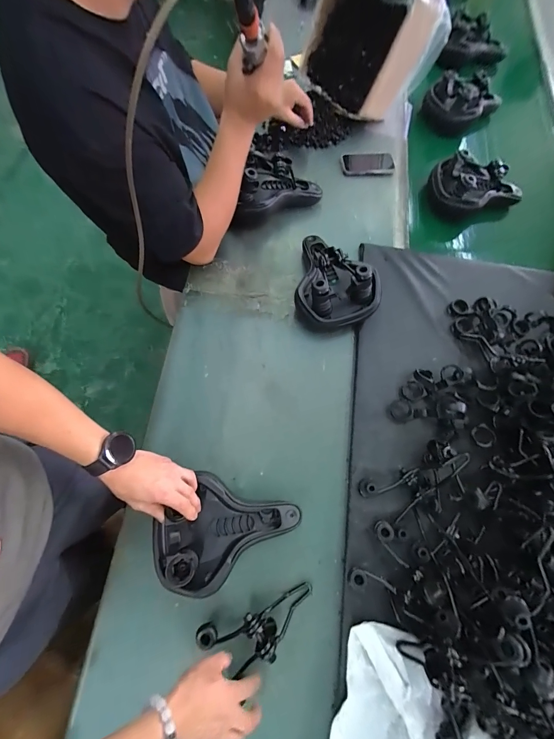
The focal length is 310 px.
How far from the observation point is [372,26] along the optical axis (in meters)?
0.78

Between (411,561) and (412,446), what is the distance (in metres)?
0.20

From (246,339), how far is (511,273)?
2.234 ft

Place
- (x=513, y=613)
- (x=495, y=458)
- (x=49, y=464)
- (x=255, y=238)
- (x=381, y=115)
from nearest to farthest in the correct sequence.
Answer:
(x=513, y=613)
(x=49, y=464)
(x=495, y=458)
(x=255, y=238)
(x=381, y=115)

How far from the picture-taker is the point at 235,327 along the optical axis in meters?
0.70

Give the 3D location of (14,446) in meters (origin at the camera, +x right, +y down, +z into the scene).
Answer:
(-0.394, 0.115, 0.459)

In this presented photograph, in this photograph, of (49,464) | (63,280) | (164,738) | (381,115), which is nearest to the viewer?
(164,738)

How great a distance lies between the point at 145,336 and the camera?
4.926 feet

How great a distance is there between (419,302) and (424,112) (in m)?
0.72

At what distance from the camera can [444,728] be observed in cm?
43.0

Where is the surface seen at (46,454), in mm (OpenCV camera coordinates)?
(-369, 136, 490)

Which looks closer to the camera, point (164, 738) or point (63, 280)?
point (164, 738)

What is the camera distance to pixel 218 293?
738 mm

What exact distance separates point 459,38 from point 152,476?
1.56m

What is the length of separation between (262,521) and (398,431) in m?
0.32

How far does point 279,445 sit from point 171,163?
0.58 m

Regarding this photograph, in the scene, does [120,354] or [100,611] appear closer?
[100,611]

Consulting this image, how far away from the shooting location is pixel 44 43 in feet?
1.49

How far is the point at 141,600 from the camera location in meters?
0.54

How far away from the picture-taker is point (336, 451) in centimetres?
62.3

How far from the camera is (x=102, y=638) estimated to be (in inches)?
20.35

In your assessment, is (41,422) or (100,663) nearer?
(41,422)

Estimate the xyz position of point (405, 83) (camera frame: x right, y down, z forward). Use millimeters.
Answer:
(374, -832, 890)
